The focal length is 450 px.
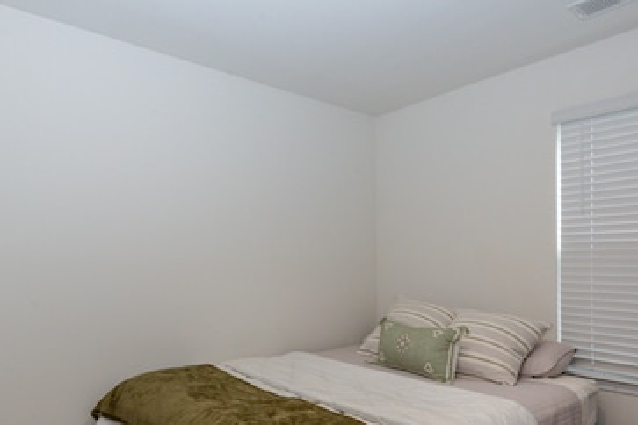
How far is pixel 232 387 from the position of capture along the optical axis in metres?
2.01

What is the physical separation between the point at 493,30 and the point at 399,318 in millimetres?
1660

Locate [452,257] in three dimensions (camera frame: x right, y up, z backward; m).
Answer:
(0.91, -0.35, -3.36)

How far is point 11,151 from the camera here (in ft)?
6.56

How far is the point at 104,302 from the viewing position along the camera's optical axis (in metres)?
2.22

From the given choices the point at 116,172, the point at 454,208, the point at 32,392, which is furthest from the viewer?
the point at 454,208

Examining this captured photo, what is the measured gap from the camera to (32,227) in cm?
201

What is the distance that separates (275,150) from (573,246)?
193cm

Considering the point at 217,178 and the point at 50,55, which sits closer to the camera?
the point at 50,55

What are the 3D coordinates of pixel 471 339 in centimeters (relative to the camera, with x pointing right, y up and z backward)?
(82, -72, -256)

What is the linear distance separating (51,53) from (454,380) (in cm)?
265

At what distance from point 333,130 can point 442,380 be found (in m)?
2.04

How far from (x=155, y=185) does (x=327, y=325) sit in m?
1.67

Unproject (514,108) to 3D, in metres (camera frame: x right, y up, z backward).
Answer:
(1.19, 0.62, -3.19)

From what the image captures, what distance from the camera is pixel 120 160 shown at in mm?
2382

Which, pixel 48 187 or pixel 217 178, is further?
pixel 217 178

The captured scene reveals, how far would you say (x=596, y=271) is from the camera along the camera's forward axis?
2.77 metres

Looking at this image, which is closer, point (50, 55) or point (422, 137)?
point (50, 55)

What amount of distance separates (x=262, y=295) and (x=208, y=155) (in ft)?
3.23

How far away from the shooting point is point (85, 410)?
81.3 inches

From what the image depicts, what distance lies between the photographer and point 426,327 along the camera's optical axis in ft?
8.72

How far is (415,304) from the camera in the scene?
298 centimetres

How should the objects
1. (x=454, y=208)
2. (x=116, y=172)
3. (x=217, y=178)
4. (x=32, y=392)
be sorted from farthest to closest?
(x=454, y=208) > (x=217, y=178) > (x=116, y=172) > (x=32, y=392)
